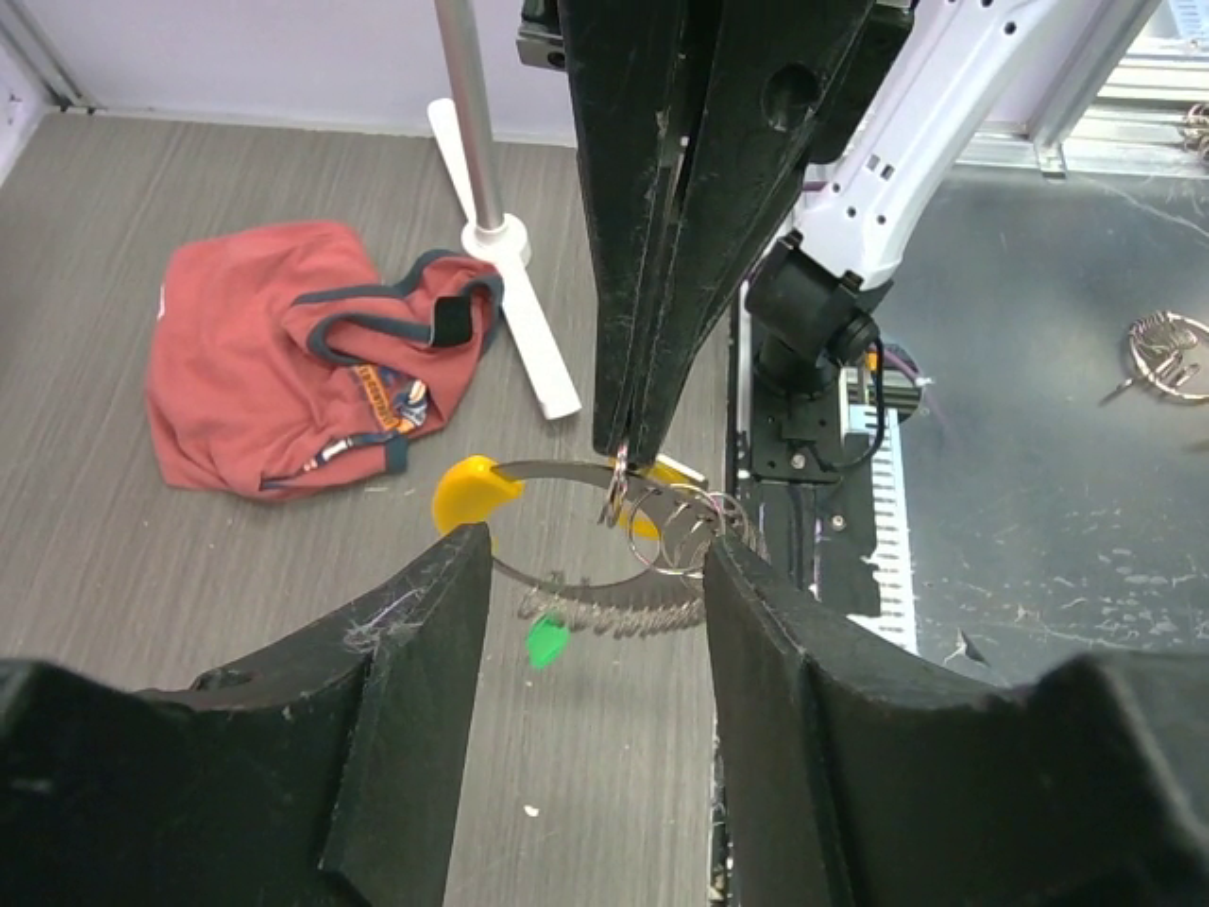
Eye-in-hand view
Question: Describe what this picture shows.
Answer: Black gripper fingers reach over a grey wood-grain surface with a crumpled red garment and a pole on a white base, while another black gripper holds a bunch of metal rings and hooks in front of a yellow-ended band.

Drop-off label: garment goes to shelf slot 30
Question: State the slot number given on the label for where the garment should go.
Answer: The garment should go to shelf slot 30.

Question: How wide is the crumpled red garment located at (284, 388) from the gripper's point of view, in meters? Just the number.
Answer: 0.259

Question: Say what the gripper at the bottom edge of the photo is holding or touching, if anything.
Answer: It doesn't clearly appear to be holding anything, though its right finger is next to or overlapping some metal rings.

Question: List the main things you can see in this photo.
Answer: Red garment, metal rings and hooks, yellow-ended band, white-based pole, black grippers, robot arm, ruler-like strip

